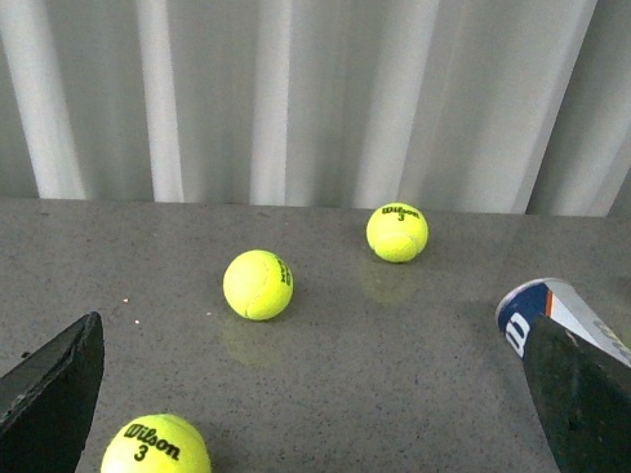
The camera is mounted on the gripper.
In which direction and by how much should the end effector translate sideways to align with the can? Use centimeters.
22.7 centimetres to the right

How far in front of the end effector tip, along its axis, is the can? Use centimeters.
Roughly 25.5 centimetres

